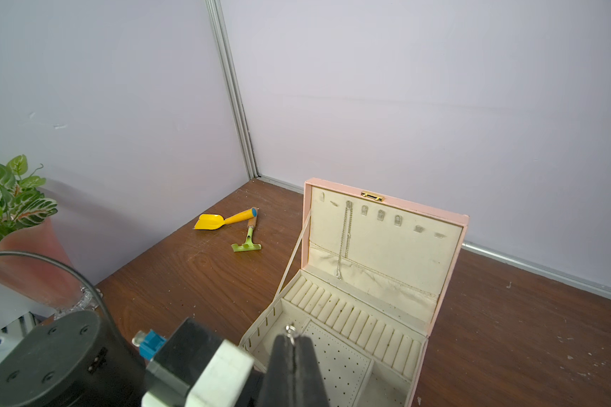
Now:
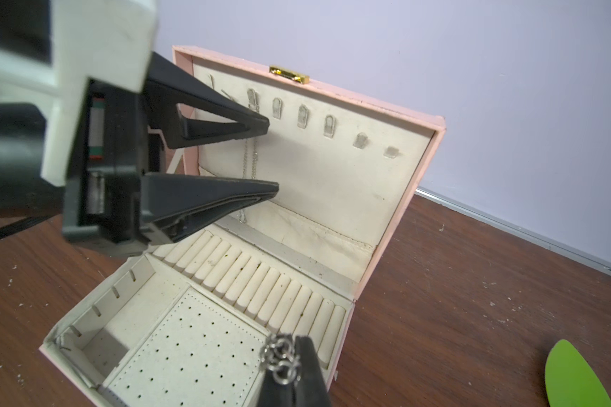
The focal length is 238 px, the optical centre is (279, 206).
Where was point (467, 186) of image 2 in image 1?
[530, 247]
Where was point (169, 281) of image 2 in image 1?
[292, 318]
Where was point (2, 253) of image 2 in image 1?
[186, 297]
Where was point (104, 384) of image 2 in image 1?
hidden
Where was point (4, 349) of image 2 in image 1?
hidden
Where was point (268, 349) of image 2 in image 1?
moved
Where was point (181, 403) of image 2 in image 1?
hidden
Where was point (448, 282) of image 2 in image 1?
[520, 334]
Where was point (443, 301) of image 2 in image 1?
[515, 351]
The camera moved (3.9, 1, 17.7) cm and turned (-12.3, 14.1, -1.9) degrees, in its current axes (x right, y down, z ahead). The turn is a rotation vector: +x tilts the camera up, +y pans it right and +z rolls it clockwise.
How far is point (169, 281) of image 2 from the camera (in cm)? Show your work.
In image 1: (292, 318)
Lens distortion: small, but non-square pixels can throw off triangulation
Depth by eye ≈ 28.5 cm
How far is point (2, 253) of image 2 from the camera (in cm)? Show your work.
In image 1: (186, 297)
Lens distortion: small, but non-square pixels can throw off triangulation
Depth by eye ≈ 34.2 cm
